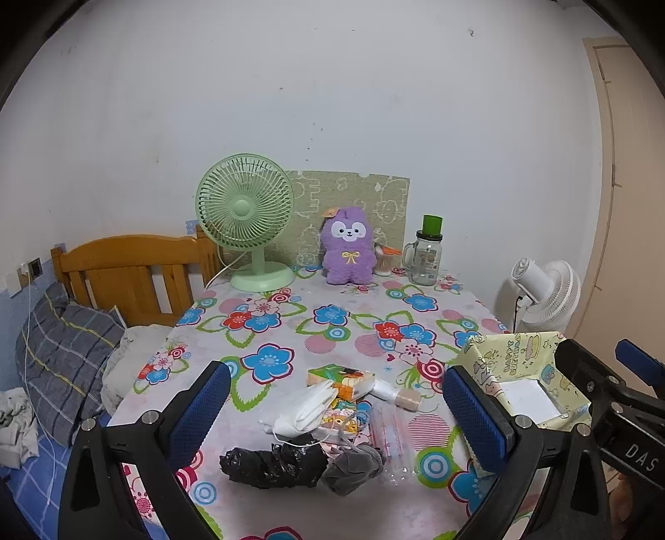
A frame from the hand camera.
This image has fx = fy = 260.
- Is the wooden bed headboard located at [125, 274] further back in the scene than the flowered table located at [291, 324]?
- yes
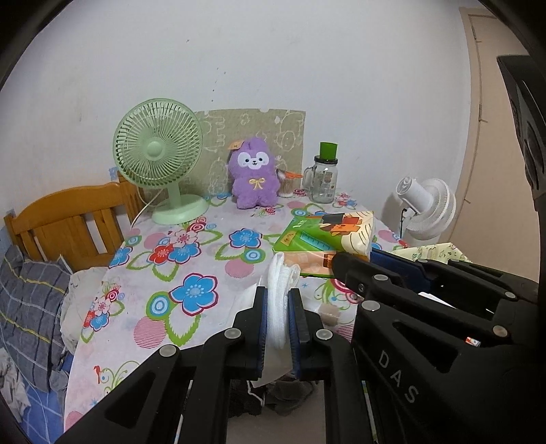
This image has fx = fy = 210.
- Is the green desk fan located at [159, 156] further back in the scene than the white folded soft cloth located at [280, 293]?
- yes
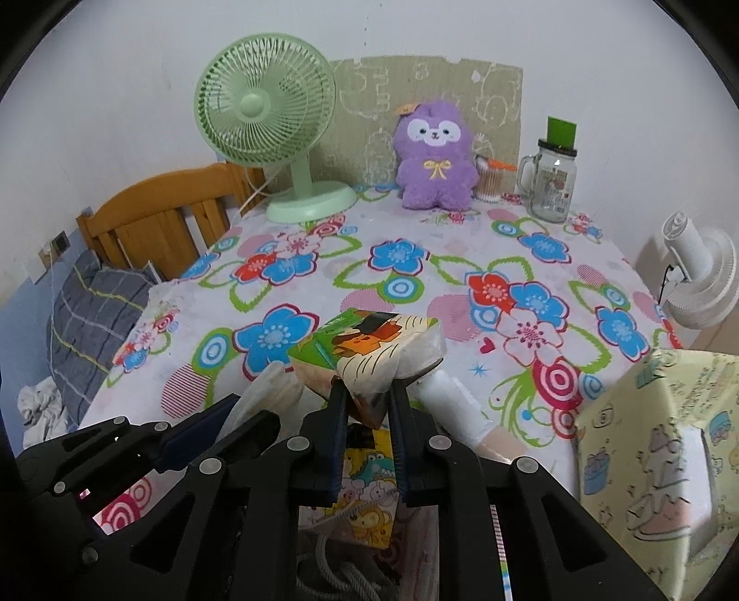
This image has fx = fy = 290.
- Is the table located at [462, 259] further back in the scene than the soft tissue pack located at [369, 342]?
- yes
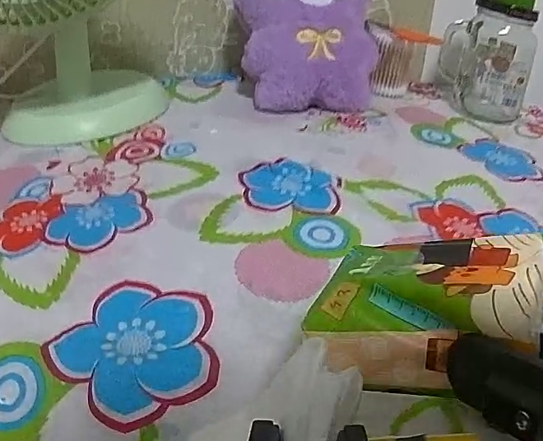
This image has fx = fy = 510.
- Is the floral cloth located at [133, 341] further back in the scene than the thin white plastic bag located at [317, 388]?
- yes
